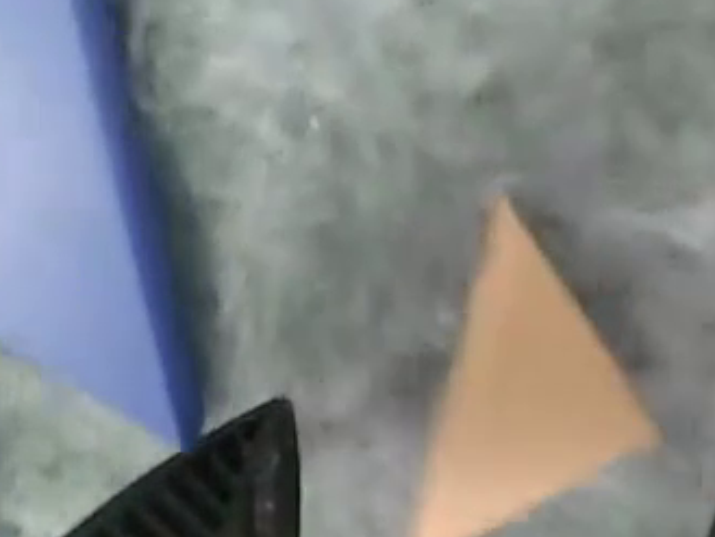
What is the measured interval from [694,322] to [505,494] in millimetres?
30

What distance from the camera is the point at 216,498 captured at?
105 millimetres

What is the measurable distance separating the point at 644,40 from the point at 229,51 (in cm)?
4.3

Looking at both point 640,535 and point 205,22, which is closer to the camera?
point 205,22

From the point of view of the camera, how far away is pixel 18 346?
11.1 cm

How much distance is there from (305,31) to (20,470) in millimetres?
70

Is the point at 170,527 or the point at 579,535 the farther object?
the point at 579,535

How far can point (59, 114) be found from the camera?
0.100m

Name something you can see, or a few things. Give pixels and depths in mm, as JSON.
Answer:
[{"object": "dark blue triangle", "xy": [18, 172], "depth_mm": 103}, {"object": "small tan triangle", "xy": [529, 388], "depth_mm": 115}]

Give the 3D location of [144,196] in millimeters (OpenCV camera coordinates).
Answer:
(-23, -8, 107)

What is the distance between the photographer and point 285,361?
0.120m

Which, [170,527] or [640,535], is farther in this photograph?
[640,535]

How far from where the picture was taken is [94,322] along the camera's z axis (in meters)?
0.110

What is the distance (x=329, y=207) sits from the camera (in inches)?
4.34

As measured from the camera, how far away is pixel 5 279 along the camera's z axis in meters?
0.108

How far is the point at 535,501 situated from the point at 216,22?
67 millimetres

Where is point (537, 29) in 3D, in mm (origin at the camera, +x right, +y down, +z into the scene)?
(18, -24, 101)

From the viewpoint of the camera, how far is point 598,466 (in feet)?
0.383
